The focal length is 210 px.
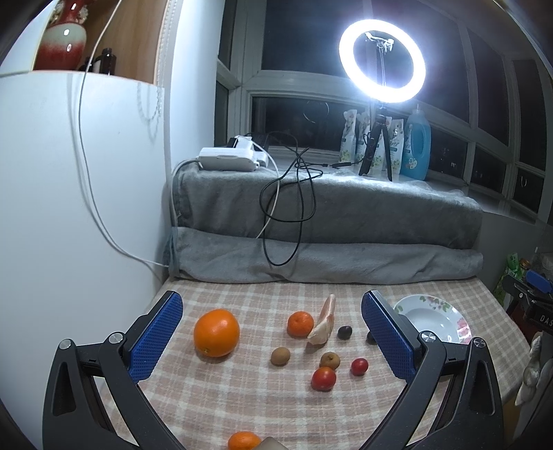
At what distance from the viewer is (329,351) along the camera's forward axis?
27.5 centimetres

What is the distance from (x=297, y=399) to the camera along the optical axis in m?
0.202

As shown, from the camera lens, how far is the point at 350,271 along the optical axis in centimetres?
40.5

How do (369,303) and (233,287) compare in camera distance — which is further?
(233,287)

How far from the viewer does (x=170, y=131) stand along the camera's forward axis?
0.373 meters

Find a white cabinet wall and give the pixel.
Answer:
(68, 208)

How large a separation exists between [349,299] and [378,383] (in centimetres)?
18.5

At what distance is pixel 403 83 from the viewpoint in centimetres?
39.9

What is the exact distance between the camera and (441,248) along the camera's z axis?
1.364 feet

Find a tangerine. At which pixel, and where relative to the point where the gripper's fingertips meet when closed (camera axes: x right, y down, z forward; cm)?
[300, 322], offset (4.1, 10.4, 16.6)

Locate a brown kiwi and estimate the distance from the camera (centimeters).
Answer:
(279, 356), 25.3 centimeters

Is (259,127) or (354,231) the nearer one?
(354,231)

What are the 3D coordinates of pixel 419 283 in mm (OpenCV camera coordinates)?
(349, 127, 409)

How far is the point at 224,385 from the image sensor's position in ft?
0.708

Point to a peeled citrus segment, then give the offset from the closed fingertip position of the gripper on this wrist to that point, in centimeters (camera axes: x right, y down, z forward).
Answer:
[322,324], offset (7.2, 10.1, 14.8)

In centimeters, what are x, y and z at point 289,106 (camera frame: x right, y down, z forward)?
(9.2, -68.0, 102.7)

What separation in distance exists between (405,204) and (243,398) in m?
0.466

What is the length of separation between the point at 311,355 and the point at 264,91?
113.6cm

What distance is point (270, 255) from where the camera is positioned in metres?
0.420

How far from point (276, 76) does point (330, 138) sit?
1.508ft

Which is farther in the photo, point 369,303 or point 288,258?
point 288,258
